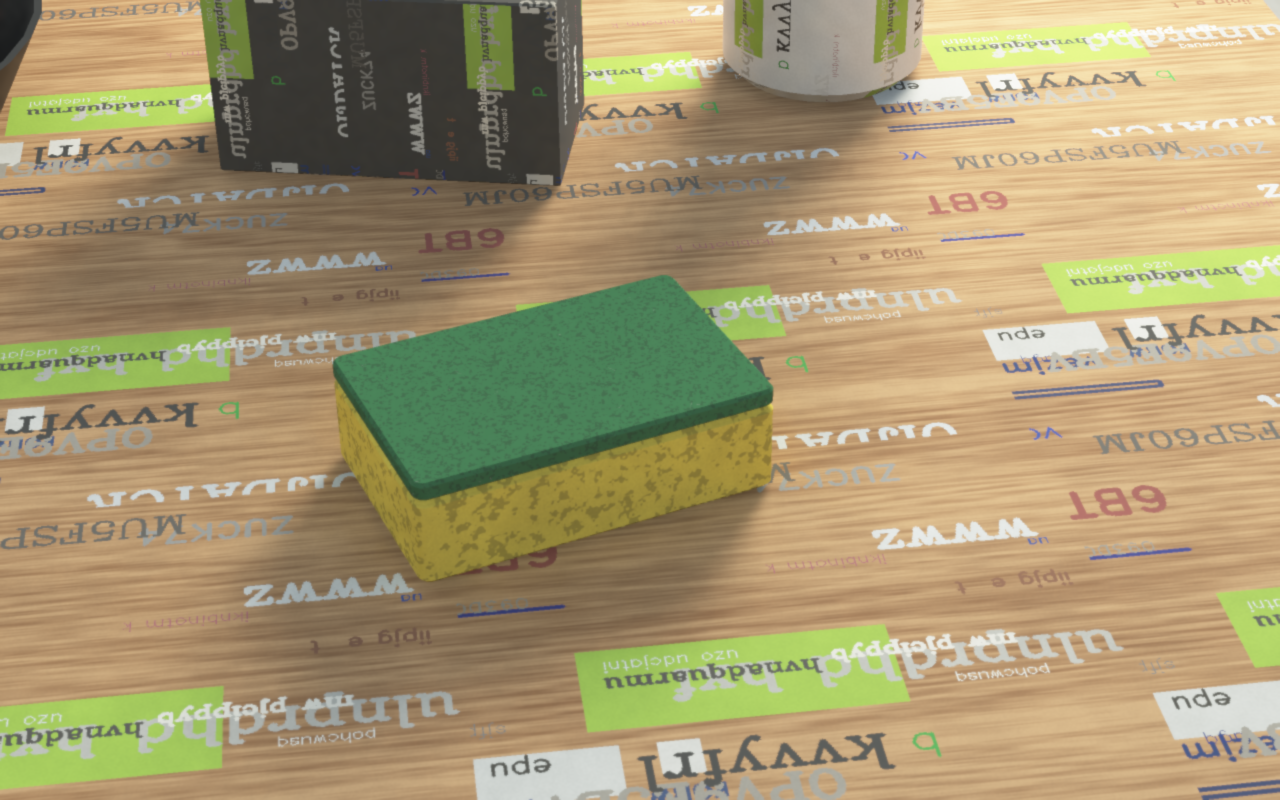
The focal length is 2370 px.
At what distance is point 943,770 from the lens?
0.609 m

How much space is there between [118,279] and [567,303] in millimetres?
178

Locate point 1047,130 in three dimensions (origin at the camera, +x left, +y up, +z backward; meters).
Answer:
(-0.154, 0.102, -0.897)

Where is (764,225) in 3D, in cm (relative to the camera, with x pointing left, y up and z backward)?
(-4.4, 6.2, -84.0)

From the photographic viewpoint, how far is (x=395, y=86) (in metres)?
0.848

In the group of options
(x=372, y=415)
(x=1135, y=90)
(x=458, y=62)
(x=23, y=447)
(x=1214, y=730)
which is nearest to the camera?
(x=1214, y=730)

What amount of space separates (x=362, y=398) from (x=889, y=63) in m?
0.312

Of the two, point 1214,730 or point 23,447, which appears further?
point 23,447

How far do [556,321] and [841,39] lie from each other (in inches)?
9.10

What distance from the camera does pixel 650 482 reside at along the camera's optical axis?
2.257ft

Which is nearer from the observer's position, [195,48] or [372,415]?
[372,415]

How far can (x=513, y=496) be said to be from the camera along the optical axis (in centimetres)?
66.8

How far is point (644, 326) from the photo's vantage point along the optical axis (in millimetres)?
719

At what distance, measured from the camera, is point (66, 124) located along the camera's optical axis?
2.980 ft

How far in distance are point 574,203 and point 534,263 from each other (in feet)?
0.143

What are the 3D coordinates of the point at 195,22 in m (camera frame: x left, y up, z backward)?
(0.184, 0.157, -0.983)

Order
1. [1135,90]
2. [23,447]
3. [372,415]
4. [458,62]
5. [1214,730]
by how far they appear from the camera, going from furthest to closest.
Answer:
1. [1135,90]
2. [458,62]
3. [23,447]
4. [372,415]
5. [1214,730]

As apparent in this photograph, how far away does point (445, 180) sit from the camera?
34.19 inches

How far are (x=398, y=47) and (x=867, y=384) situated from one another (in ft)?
0.707

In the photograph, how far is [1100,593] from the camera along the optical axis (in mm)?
667

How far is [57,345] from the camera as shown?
0.779 metres

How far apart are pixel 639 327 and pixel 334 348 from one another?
0.116 metres
